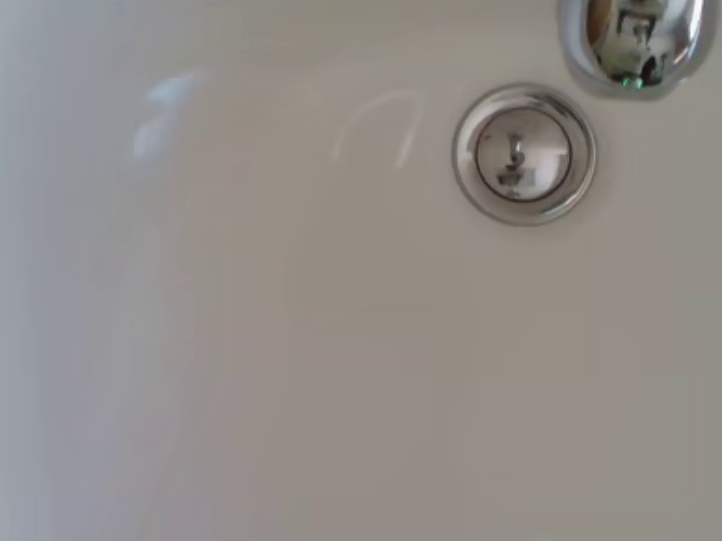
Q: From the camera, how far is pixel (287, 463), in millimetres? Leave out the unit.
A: 333
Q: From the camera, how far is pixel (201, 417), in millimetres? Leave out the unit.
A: 333
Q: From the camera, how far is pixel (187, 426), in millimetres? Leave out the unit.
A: 333
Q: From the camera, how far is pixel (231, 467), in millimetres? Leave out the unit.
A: 332
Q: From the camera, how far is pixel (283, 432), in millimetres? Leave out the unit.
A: 333
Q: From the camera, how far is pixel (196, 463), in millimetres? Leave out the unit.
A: 332
